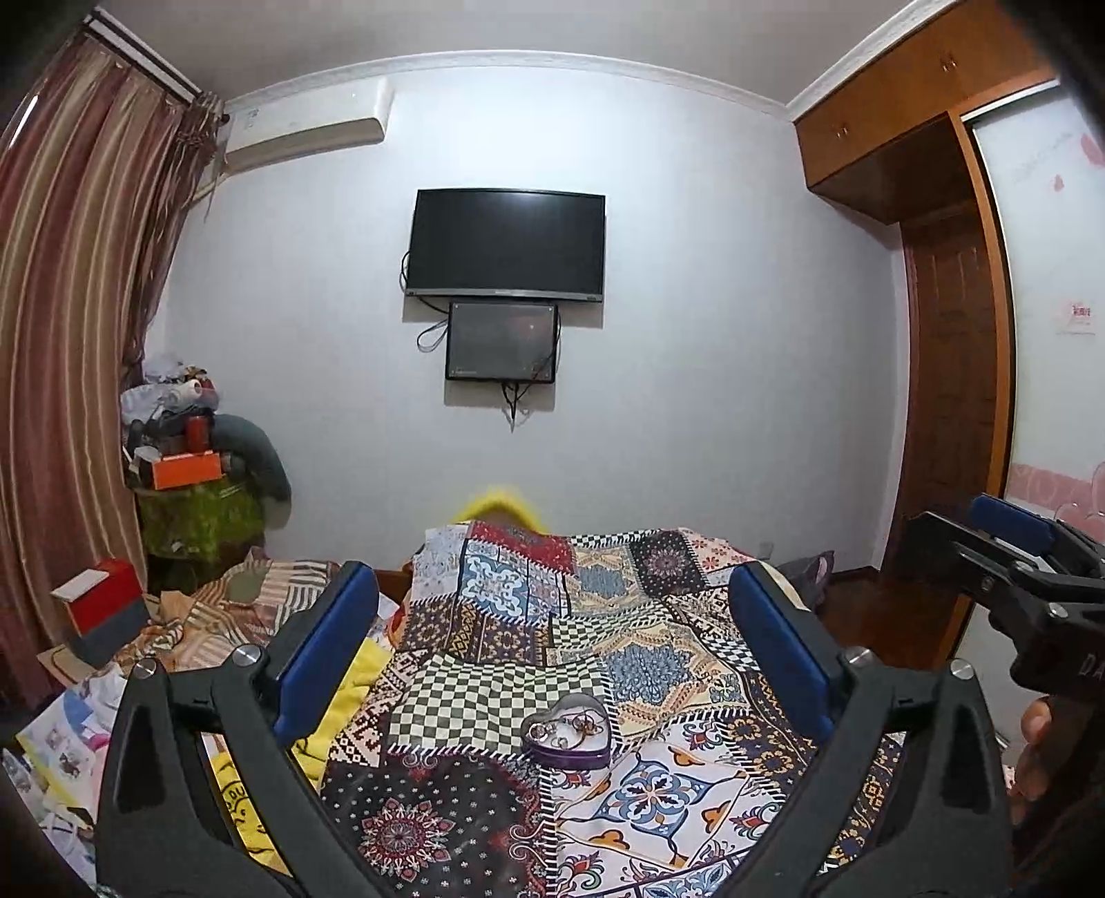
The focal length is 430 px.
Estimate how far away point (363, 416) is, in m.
1.534
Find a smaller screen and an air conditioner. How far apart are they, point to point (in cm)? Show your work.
Smaller screen: at (503, 340), depth ≈ 147.7 cm
Air conditioner: at (311, 131), depth ≈ 122.1 cm
Gap in the image plane ≈ 130.0 cm
Depth gap = 147.7 - 122.1 = 25.6 cm
Distance = √(gap in the image plane² + depth gap²) = √(130.0² + 25.6²) = 132.5 cm
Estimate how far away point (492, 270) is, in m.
1.436
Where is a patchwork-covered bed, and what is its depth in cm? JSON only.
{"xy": [622, 622], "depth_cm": 66.7}
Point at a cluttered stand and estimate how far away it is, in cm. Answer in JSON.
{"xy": [197, 508], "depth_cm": 107.3}
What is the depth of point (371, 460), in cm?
156.1
